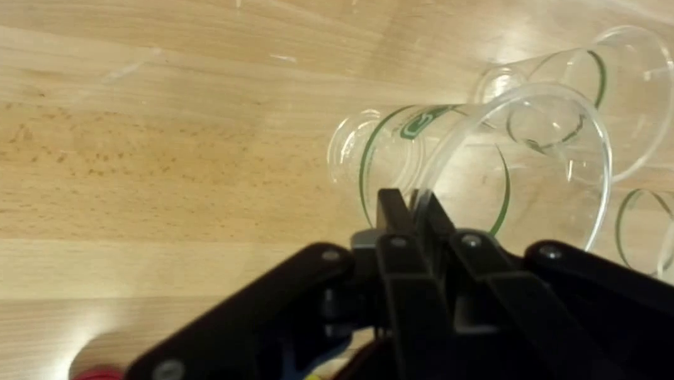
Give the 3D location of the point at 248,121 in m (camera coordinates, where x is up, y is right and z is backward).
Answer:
(0.047, -0.061, -0.321)

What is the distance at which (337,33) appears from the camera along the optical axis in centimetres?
32.5

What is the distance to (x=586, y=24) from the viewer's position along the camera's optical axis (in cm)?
38.8

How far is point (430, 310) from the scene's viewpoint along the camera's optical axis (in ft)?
0.304

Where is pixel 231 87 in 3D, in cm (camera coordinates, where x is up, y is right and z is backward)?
(6.9, -7.1, -31.2)

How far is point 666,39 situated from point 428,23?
0.242 meters

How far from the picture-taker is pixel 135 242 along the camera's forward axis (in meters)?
0.318

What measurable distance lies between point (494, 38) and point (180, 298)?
1.028 feet

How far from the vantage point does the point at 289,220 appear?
0.349 m

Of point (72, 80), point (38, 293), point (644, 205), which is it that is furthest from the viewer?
point (644, 205)

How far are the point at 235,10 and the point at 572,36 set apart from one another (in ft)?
0.908

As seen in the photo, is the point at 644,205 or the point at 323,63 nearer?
the point at 323,63

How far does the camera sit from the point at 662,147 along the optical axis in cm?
45.2

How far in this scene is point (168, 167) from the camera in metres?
0.312

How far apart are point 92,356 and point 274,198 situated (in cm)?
17.1

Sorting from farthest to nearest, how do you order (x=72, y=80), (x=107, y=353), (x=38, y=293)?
(x=107, y=353) → (x=38, y=293) → (x=72, y=80)

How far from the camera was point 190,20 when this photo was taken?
29.5cm

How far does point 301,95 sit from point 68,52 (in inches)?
5.75

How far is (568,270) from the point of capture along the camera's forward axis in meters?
0.116

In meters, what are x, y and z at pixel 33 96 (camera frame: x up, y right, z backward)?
(0.056, -0.183, -0.279)

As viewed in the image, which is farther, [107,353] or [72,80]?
[107,353]

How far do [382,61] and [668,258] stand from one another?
287 mm

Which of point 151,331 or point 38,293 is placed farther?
point 151,331
